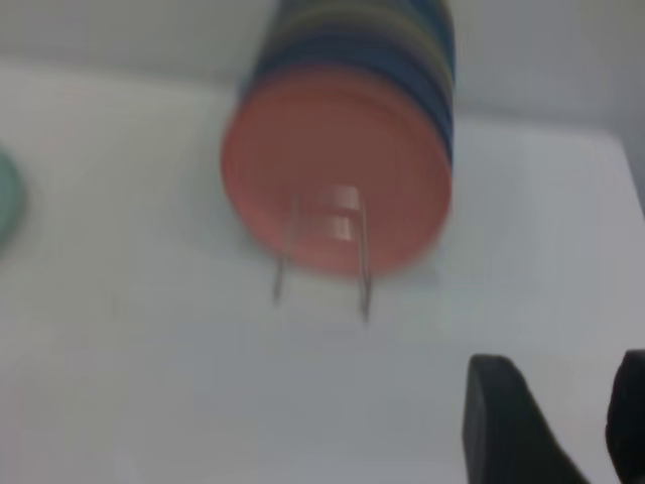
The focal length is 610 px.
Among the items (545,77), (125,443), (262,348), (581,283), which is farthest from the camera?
(545,77)

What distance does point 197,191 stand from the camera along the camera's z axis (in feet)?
2.166

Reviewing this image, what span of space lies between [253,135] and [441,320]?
238mm

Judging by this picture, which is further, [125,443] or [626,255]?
[626,255]

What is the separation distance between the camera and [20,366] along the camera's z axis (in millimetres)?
516

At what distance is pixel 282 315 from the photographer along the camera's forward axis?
1.839 feet

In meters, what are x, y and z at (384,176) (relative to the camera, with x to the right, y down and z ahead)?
(0.059, -0.061, 0.535)

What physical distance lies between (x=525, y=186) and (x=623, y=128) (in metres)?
0.165

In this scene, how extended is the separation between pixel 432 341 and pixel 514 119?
343mm

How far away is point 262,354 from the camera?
1.748 feet

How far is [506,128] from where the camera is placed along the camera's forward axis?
0.754 metres

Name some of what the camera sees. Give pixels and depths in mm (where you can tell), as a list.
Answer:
- plate rack (323, 253): 581 mm
- green plate (8, 202)

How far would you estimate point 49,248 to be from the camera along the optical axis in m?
0.599

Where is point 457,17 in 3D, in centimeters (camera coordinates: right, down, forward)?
(15.1, -24.8, 66.7)

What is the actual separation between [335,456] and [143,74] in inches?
21.13

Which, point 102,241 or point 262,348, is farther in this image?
point 102,241

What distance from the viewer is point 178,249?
1.986 feet

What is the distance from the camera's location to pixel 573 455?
0.486 m
